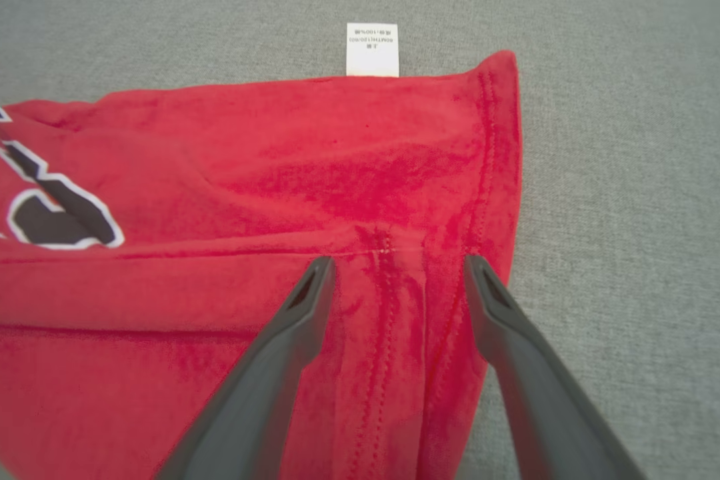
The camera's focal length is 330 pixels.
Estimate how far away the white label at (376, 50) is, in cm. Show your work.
Physical size ≈ 2.6 cm
Edges: (347, 50), (398, 50)
Size in pixels = 398 − 347 = 51 px
Depth = focal length × physical size ÷ size in pixels = 330 × 2.6 ÷ 51 = 16.8 cm
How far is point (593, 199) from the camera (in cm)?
14.1
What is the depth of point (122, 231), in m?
0.125
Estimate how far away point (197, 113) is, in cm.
15.6
